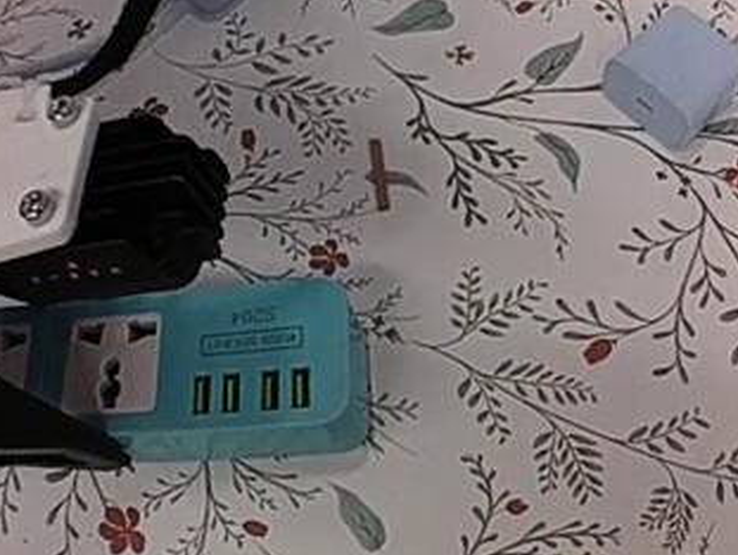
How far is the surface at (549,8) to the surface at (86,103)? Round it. 9 in.
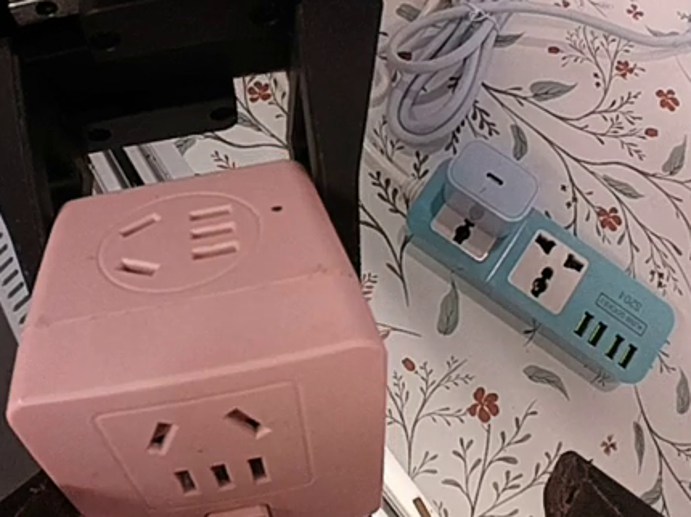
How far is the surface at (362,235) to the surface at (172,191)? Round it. 8 in.
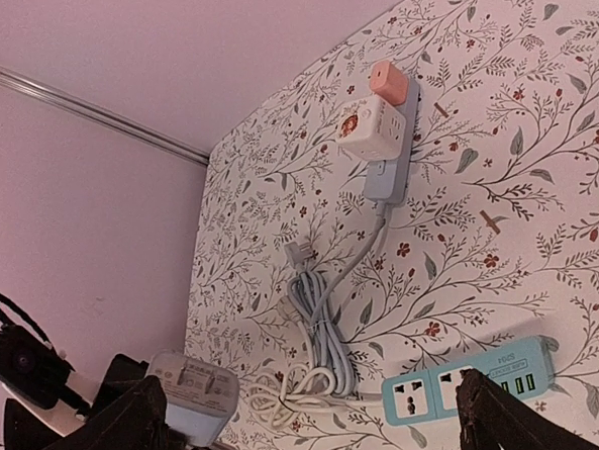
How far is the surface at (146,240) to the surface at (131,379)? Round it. 26 in.
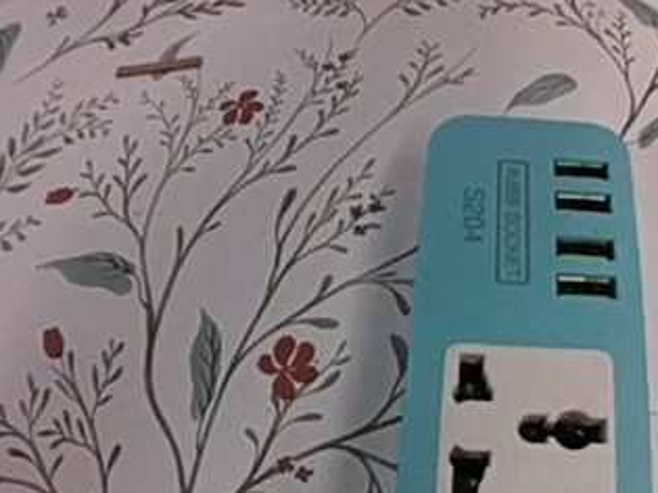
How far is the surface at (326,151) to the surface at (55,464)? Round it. 5 in.
